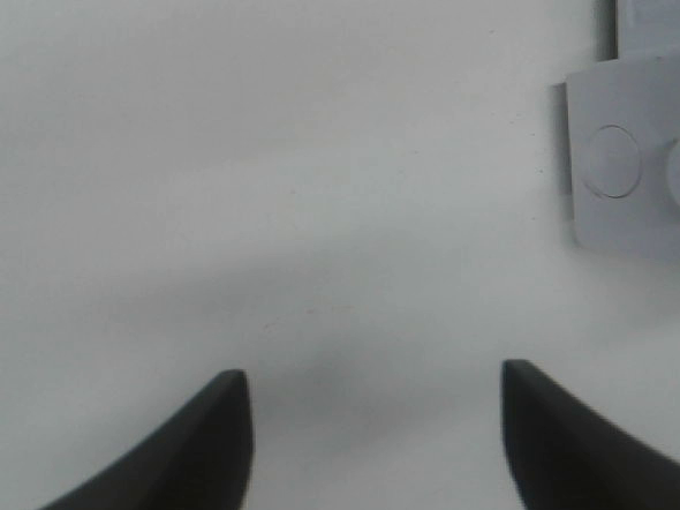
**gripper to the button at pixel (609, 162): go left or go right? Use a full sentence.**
Horizontally, the button at pixel (609, 162) is offset from the gripper to the right.

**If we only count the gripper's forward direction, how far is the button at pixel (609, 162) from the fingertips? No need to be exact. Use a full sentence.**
Ignoring sideways offset, the button at pixel (609, 162) is ahead of the fingertips along the tool axis by 17 centimeters.

